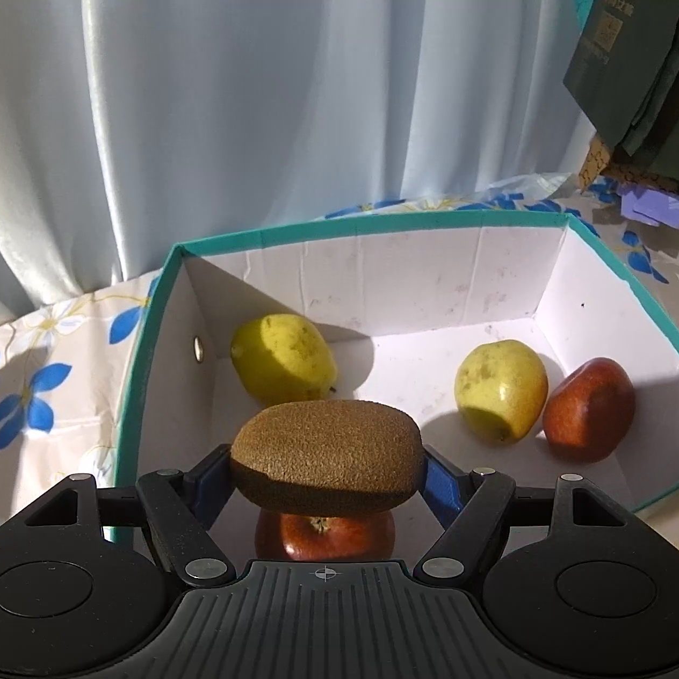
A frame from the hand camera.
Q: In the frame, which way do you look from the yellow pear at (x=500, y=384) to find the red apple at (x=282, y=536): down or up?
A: down
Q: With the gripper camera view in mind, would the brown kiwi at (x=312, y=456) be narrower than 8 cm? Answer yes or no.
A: yes
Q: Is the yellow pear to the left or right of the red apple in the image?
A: right
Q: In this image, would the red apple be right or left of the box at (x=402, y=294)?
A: left
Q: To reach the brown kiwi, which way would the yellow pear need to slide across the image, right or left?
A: left
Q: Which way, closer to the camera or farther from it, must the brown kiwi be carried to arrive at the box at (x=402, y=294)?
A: farther
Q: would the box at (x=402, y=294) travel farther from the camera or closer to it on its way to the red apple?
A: closer
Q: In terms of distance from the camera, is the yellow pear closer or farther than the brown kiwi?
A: farther
